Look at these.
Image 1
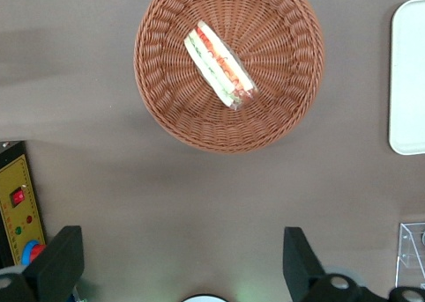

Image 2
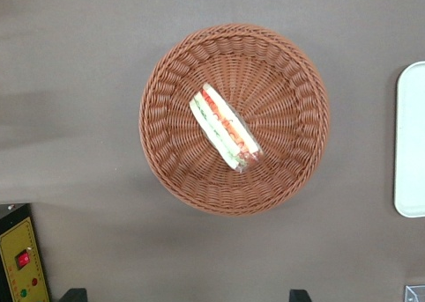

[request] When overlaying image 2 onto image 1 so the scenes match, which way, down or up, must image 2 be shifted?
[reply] Up
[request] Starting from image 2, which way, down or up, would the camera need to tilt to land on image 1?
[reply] Down
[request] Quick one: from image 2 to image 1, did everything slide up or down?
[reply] Up
